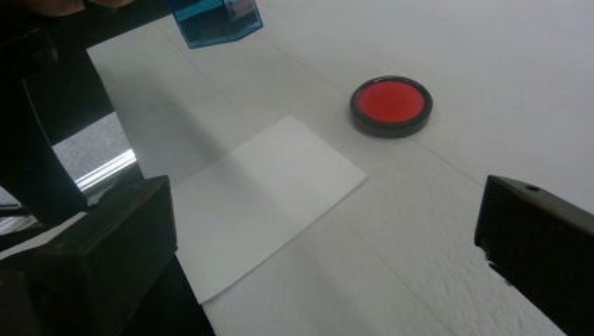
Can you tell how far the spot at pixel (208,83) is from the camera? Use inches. About 13.4 in from the camera.
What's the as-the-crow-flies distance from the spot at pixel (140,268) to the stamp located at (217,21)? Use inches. I get 5.4 in.
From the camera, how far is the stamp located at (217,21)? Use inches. Somewhere near 6.4 in.
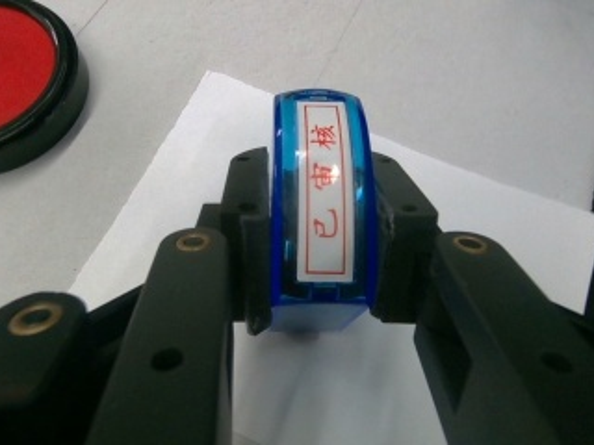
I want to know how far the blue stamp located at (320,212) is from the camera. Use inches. Approximately 3.4 in.
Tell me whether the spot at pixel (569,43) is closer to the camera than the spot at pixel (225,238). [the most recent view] No
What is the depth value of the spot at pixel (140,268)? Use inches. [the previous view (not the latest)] About 2.7 in from the camera.
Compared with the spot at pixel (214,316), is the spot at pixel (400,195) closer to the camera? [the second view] No
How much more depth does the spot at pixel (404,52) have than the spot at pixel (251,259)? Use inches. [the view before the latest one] My estimate is 4.6 in.
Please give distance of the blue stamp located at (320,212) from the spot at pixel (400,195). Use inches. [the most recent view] Straight line: 0.7 in.
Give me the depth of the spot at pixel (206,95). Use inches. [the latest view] Estimated at 5.7 in.
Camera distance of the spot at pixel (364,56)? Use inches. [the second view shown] 6.3 in.
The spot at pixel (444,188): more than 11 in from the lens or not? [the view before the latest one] No
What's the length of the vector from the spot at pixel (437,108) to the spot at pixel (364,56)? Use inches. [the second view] They're about 1.4 in apart.
